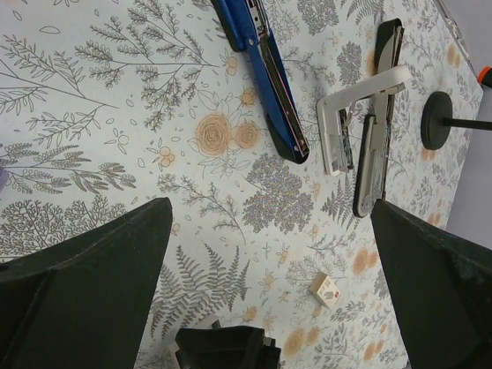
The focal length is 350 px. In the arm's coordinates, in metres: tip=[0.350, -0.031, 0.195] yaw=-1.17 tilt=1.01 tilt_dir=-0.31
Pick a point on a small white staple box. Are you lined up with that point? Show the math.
Small white staple box: pixel (324, 288)
Going straight down, the gripper lands at: (114, 161)
Error right in the picture ≈ 0.264 m
Error up in the picture ≈ -0.208 m
Picture right, in the arm's axes = (cos(yaw), sin(yaw)) = (cos(-1.17), sin(-1.17)) = (0.390, -0.921)
Picture up, in the arm's axes = (-sin(yaw), cos(yaw)) = (0.921, 0.390)
Move = error right · picture right + error up · picture up = 0.264 · (0.390, -0.921) + (-0.208) · (0.921, 0.390) = (-0.089, -0.324) m
New position = tip + move = (0.350, -0.031) + (-0.089, -0.324) = (0.261, -0.355) m
Length of the move = √((-0.089)² + (-0.324)²) = 0.336 m
Lined up (within 0.02 m)? 0.336 ≥ 0.02, so no
